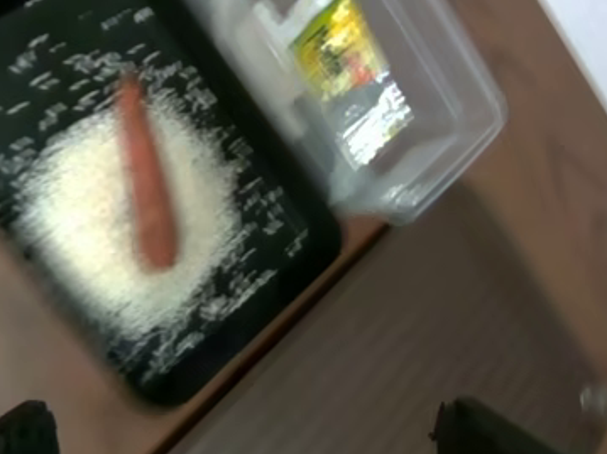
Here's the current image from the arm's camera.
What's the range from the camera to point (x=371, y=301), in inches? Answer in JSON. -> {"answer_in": 17.4}
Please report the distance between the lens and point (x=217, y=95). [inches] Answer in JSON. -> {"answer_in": 15.2}
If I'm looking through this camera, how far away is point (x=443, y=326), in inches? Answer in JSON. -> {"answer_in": 18.7}
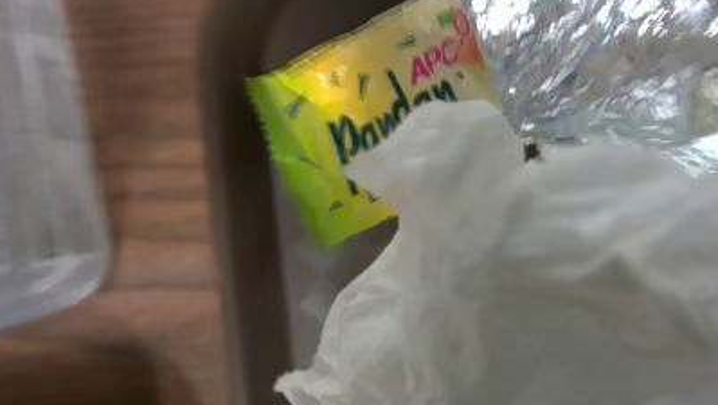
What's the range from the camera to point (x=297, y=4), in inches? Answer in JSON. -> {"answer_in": 7.3}
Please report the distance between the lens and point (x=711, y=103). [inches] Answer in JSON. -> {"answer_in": 5.6}
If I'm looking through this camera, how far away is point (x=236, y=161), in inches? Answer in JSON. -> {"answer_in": 7.4}
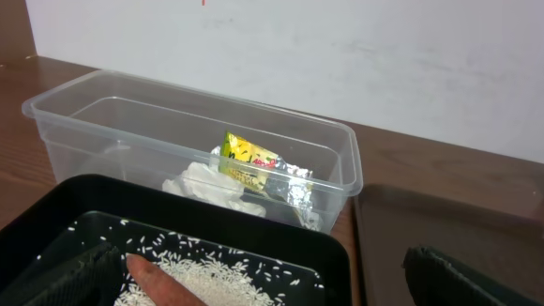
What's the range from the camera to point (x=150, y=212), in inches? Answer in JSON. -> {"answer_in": 11.6}
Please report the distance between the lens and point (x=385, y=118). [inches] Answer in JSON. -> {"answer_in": 23.9}
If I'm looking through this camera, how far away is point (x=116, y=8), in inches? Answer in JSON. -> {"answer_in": 22.0}
